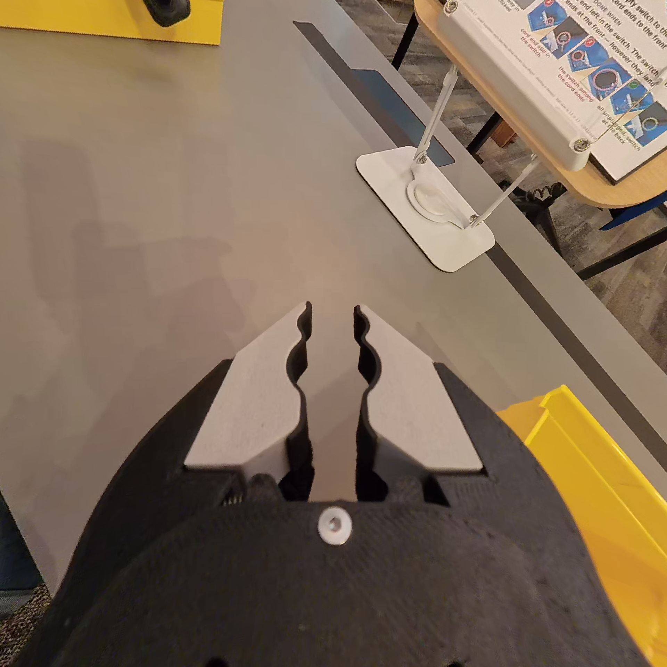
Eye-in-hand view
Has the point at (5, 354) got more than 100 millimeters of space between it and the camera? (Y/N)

Y

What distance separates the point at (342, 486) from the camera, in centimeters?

24.1

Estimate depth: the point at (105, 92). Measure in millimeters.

315

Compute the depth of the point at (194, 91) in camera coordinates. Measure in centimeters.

36.5

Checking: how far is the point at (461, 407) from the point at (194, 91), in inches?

19.4

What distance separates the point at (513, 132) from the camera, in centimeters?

216.5

